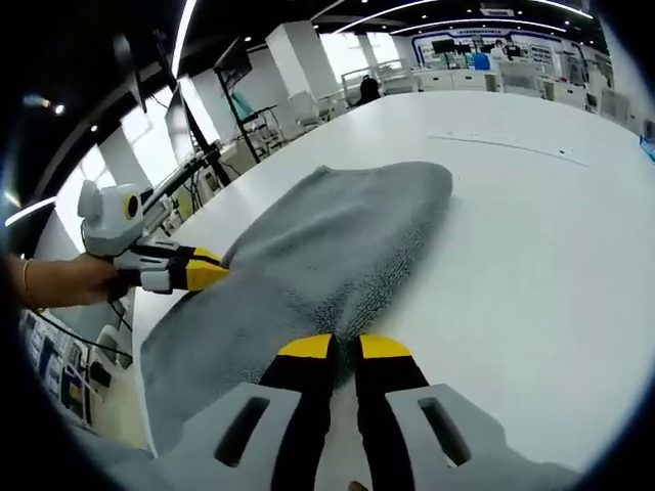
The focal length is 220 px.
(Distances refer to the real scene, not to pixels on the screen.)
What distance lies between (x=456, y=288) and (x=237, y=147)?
2.192m

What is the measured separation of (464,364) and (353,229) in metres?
0.123

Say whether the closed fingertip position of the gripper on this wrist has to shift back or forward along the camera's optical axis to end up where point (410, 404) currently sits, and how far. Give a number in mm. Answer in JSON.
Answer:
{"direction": "back", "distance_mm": 78}

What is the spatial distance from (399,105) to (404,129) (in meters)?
0.305

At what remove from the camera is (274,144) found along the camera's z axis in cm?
269.8

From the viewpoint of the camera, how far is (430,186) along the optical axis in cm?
17.5

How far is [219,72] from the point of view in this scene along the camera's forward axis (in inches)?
46.01

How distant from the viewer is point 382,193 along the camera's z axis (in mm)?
190

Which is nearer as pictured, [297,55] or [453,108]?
[453,108]

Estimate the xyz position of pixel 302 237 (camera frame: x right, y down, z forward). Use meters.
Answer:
(-0.030, 0.000, 0.175)

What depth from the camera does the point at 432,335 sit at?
109 millimetres

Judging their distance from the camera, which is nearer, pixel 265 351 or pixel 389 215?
pixel 265 351

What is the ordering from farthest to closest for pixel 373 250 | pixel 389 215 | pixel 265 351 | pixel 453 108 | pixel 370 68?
pixel 370 68
pixel 453 108
pixel 389 215
pixel 373 250
pixel 265 351

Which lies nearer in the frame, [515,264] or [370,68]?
[515,264]

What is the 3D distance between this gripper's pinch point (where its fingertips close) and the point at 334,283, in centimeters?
3.1

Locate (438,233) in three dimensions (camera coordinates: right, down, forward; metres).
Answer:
(0.081, -0.004, 0.163)

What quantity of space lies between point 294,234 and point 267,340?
90 mm

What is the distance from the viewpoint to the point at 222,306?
0.494 feet

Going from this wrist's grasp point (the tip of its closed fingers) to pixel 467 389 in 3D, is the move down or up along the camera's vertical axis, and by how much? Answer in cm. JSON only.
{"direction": "down", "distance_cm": 2.4}

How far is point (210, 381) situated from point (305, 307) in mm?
91

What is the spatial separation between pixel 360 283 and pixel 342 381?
6.1cm

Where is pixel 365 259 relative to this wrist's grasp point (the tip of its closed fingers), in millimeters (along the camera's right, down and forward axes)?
(7, -41, 15)

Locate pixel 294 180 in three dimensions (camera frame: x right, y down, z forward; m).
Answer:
(-0.076, -0.098, 0.356)

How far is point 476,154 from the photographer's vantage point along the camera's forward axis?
232mm

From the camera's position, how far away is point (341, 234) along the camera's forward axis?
0.166 meters

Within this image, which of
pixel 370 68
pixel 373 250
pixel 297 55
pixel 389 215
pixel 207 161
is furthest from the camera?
pixel 297 55

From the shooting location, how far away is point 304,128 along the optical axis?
278.2 centimetres
